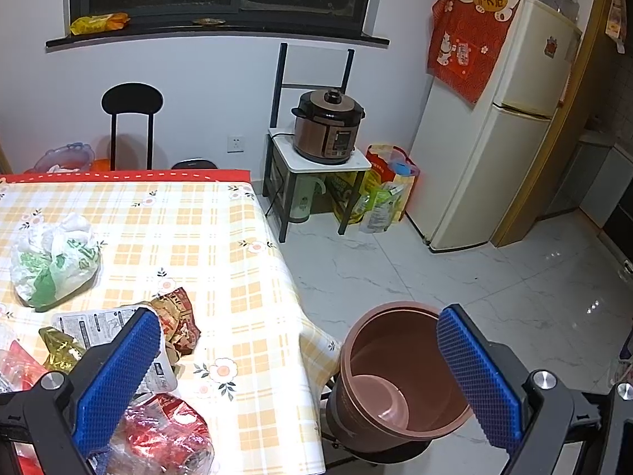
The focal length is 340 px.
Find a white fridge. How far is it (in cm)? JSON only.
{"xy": [493, 128], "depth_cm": 125.9}
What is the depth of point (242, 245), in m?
0.59
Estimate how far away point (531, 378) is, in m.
0.06
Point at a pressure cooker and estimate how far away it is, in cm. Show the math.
Location: (329, 126)
Edges: (312, 161), (335, 89)
Span in pixels = sqrt((335 - 312)^2 + (161 - 89)^2) = 76 px
Physical span: about 32.2 cm
Depth = focal length * physical span / span in pixels = 340 * 32.2 / 76 = 144.1 cm
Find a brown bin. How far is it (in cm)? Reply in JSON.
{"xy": [401, 374], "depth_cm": 65.4}
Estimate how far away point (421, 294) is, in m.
1.51
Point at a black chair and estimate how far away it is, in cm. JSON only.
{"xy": [131, 98], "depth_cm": 109.4}
